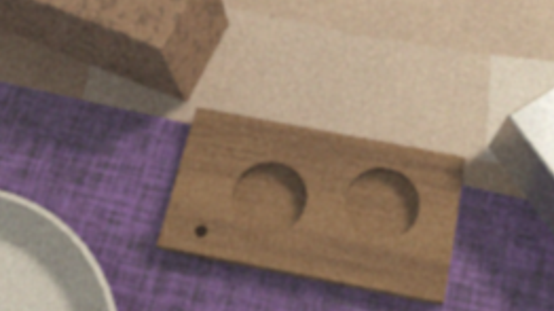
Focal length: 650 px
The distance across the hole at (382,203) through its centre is 1 inch.
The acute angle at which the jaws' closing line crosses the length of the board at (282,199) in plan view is 11°.
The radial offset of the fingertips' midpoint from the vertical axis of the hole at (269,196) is 3 inches.
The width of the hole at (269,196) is 1 inch.
